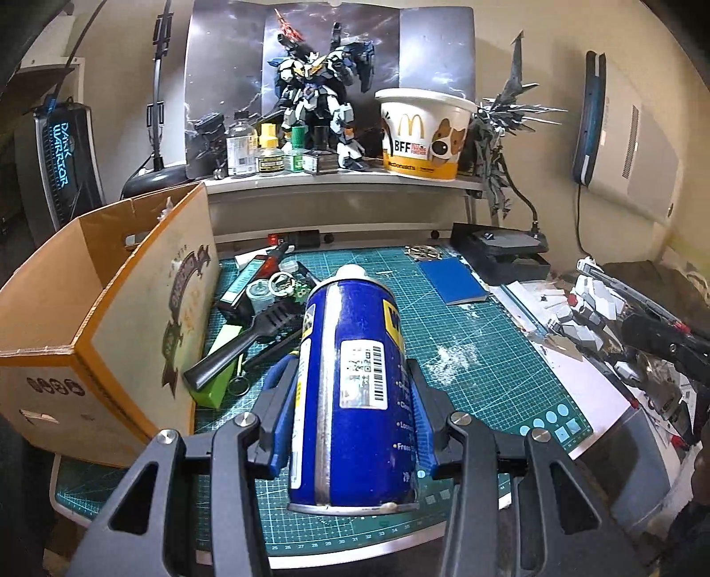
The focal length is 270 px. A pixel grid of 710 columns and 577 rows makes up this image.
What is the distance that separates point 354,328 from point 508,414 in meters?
0.231

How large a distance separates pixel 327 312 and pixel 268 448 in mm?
55

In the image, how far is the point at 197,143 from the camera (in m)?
0.351

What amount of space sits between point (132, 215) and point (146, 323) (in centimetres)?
30.1

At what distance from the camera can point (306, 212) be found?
0.514 metres

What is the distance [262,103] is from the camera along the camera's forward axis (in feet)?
1.369

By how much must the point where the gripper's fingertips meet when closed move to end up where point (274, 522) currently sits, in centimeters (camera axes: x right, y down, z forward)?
(-6.0, 13.3, 1.7)

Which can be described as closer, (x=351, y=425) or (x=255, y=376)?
(x=351, y=425)

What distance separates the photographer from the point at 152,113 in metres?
0.304

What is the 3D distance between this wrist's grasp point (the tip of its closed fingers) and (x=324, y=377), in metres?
0.046

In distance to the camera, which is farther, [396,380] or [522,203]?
[522,203]

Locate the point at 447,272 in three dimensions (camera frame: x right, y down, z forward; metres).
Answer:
(0.154, -0.041, 0.435)

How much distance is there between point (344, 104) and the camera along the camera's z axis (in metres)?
0.340

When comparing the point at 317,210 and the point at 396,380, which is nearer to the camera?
the point at 396,380

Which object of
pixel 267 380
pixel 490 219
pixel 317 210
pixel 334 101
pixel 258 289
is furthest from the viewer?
pixel 490 219

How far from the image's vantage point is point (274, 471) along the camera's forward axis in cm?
6.5

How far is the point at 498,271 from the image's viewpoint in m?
0.410

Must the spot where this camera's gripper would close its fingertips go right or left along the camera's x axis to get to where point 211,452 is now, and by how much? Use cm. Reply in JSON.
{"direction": "left", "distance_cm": 4.1}

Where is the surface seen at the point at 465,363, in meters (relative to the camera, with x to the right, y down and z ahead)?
(0.127, 0.075, 0.288)

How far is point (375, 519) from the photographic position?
0.156 metres

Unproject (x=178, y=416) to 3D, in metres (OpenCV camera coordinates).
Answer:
(-0.145, 0.098, 0.177)

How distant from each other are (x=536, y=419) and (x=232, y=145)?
1.771 ft

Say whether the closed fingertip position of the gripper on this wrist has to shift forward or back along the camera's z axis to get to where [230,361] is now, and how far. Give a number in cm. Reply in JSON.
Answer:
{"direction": "forward", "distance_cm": 10.4}

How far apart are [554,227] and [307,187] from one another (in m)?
0.832

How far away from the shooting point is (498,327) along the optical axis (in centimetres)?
33.9

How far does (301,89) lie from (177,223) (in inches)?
12.10

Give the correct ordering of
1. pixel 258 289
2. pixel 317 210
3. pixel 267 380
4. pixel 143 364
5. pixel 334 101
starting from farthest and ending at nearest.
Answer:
pixel 317 210 → pixel 334 101 → pixel 258 289 → pixel 267 380 → pixel 143 364
